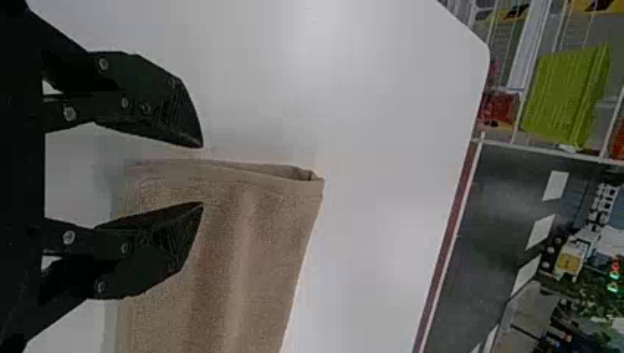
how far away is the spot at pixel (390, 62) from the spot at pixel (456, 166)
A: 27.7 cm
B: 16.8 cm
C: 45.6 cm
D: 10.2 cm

A

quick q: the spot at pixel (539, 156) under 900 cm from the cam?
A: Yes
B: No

A

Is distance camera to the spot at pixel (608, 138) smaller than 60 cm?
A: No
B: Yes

A

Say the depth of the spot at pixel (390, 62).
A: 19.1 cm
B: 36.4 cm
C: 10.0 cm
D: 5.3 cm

B

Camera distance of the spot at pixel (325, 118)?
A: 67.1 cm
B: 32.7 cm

B

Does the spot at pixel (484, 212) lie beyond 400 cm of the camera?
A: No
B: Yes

A

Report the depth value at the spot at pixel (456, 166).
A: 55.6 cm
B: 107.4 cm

A

